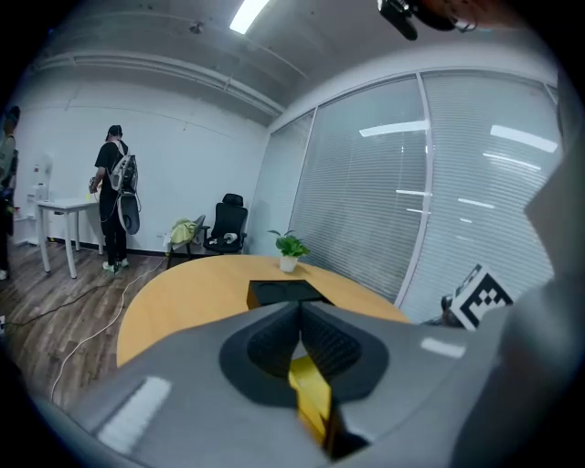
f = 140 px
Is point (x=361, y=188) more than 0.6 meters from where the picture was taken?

yes

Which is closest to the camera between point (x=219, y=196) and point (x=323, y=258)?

Point (x=323, y=258), by the look of it.

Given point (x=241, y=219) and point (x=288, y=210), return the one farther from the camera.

It's point (x=241, y=219).

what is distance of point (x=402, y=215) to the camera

0.65 meters.

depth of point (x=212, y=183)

Its depth is about 1.93 meters.

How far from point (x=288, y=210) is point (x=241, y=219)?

It's about 1.08 meters.

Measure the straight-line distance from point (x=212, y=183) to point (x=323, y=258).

About 2.03 meters.

